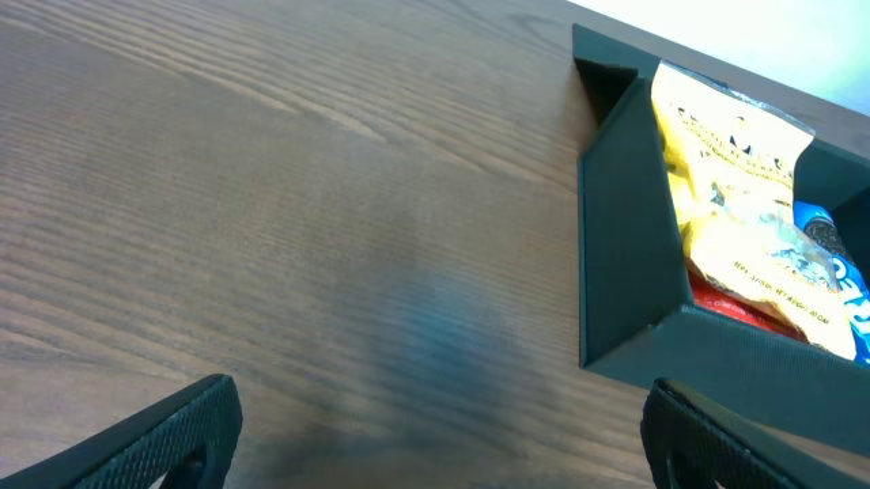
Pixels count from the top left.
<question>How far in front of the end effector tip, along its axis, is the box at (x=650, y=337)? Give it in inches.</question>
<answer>3.6</answer>
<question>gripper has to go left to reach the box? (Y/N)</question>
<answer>N</answer>
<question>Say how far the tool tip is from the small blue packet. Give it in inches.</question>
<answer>13.6</answer>
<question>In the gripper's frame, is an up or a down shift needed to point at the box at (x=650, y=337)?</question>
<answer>down</answer>
